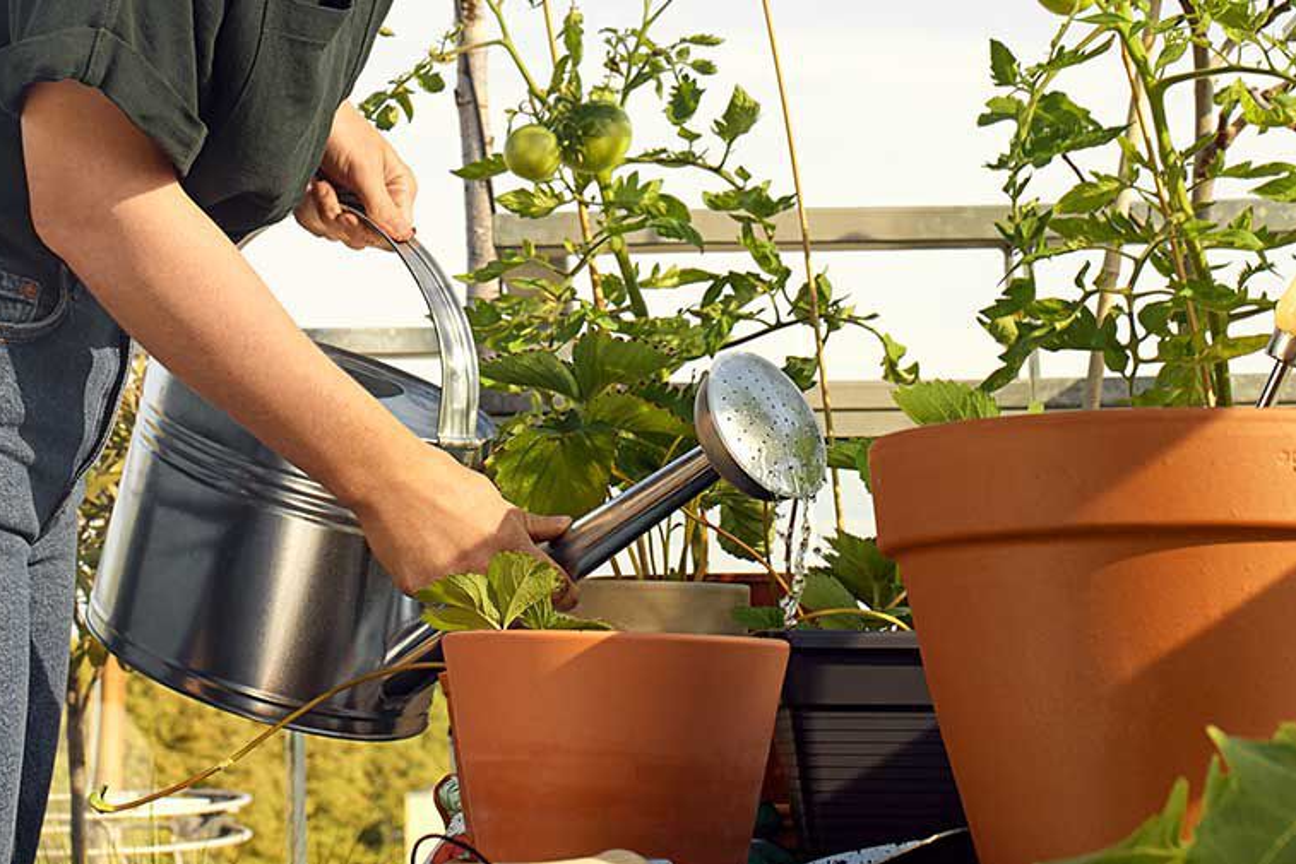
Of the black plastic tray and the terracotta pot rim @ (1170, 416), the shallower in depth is the terracotta pot rim.
